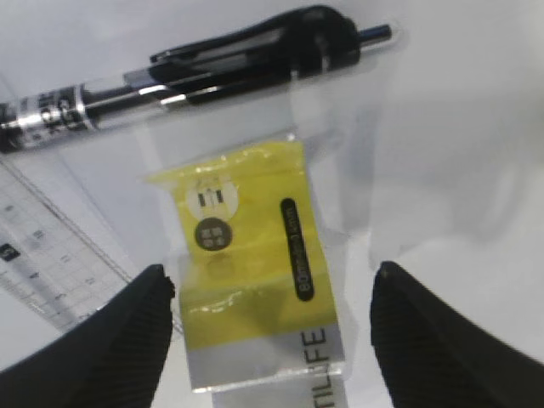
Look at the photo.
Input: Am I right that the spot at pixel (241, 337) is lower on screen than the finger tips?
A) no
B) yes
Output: B)
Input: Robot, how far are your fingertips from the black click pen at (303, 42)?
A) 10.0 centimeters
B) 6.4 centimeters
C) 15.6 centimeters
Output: B)
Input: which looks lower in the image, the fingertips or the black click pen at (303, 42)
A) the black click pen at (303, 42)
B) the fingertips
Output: B)
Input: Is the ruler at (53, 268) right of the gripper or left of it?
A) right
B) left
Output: B)
